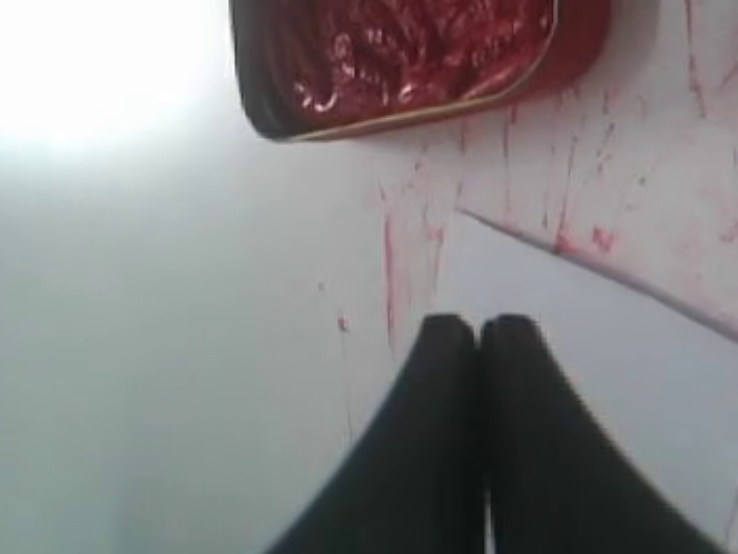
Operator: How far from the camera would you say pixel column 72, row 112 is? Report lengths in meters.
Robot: Around 0.455 meters.
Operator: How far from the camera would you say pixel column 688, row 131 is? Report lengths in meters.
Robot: Around 0.234 meters.
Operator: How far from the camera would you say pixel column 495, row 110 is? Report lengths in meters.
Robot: Around 0.276 meters.
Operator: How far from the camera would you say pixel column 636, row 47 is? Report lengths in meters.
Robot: Around 0.242 meters.
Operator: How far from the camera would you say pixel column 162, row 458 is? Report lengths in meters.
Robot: Around 0.410 meters.
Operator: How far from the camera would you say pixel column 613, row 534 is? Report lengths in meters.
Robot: Around 0.077 meters.
